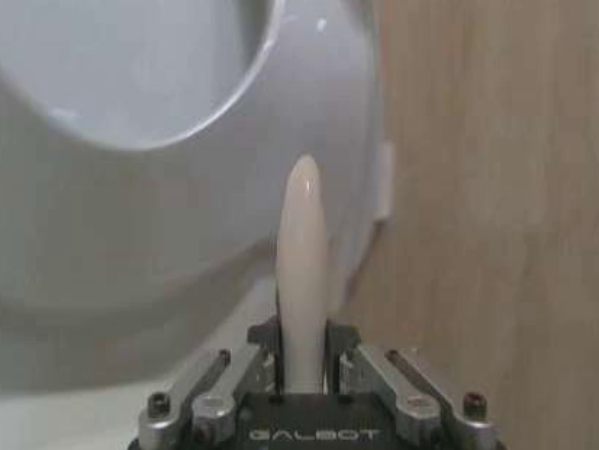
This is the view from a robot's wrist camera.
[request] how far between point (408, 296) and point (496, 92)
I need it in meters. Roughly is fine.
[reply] 0.27 meters
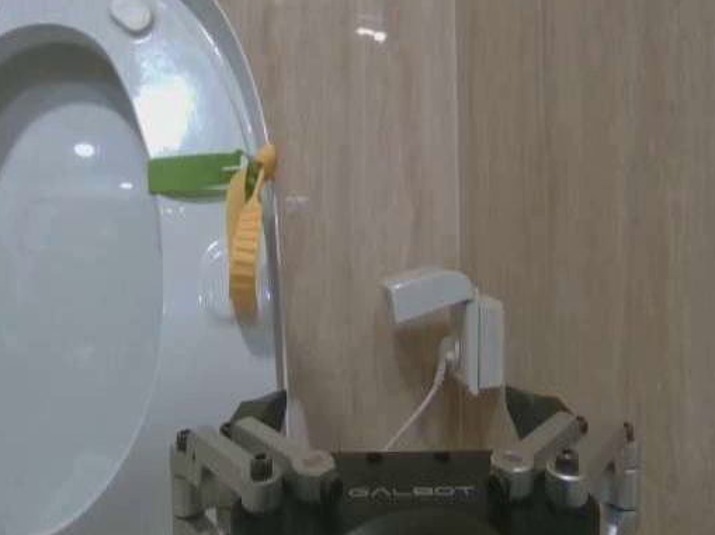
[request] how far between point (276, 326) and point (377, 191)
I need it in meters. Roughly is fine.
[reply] 0.38 meters
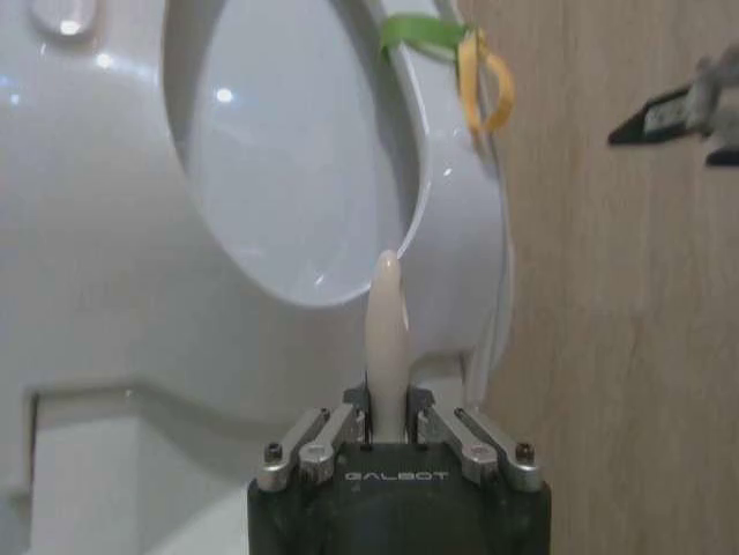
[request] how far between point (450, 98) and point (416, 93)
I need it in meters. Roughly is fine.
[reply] 0.04 meters
